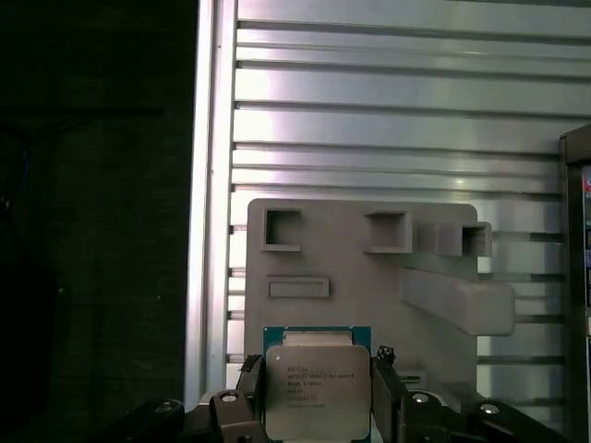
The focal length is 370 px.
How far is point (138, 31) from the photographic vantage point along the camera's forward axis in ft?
3.87

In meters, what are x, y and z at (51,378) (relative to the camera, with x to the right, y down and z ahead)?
(-0.766, 0.480, 1.139)

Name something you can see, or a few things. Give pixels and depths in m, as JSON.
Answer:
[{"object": "cpu", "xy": [317, 392], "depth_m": 0.148}]

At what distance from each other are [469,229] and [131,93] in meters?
1.18

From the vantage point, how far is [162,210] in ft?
3.83

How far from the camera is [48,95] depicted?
117.2 centimetres

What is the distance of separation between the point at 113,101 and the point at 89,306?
0.66 m

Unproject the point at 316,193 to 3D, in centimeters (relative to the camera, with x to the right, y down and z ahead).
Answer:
(2.1, -3.2, 35.1)

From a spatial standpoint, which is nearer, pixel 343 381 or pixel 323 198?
pixel 343 381

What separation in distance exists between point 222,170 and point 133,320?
983 millimetres

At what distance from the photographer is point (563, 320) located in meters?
0.35

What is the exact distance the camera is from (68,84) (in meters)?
1.17

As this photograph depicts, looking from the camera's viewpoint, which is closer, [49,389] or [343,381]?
[343,381]

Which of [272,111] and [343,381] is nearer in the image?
[343,381]

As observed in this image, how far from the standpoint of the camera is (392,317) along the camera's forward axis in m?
0.34

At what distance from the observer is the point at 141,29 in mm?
1181

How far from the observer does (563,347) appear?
34.8 cm

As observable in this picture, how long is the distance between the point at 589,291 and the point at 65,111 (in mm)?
1269
